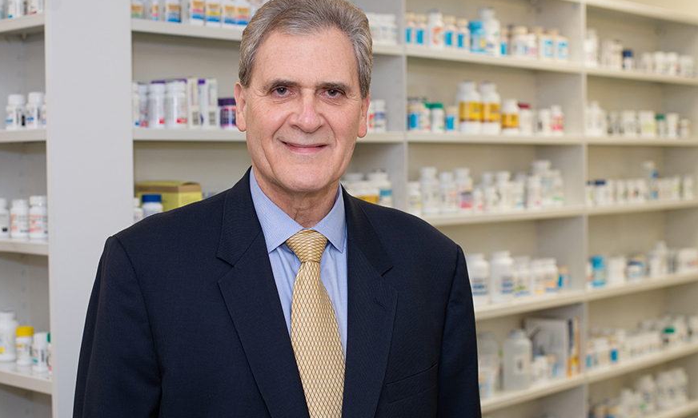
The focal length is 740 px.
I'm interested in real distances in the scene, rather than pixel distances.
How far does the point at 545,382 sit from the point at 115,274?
113 inches

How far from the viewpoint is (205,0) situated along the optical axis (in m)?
2.56

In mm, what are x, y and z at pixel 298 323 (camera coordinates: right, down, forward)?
(-87, 200, 1298)

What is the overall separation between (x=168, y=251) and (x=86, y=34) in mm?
1184

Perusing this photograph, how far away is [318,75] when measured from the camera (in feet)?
4.14

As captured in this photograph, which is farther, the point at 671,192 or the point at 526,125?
the point at 671,192

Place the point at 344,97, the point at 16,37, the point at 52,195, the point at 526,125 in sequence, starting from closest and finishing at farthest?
the point at 344,97
the point at 52,195
the point at 16,37
the point at 526,125

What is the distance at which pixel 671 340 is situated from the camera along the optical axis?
4.46 metres

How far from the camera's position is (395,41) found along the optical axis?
3081 millimetres

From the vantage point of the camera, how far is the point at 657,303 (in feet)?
15.9

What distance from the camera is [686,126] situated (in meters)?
4.61

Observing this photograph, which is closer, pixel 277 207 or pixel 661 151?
pixel 277 207

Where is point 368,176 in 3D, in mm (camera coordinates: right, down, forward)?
(81, -135, 3075)

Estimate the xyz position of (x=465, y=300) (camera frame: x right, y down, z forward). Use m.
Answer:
(0.23, 0.18, 1.51)

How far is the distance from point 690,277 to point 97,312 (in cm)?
402

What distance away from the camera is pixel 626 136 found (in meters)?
4.15

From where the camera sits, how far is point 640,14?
4.26 metres

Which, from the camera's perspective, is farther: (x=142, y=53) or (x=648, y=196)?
(x=648, y=196)

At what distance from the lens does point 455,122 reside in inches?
131

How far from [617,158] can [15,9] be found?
139 inches

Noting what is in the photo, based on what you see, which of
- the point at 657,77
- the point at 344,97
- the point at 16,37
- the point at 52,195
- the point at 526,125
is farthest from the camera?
the point at 657,77

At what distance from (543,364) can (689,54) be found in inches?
91.5

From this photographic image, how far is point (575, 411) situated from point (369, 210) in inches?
108
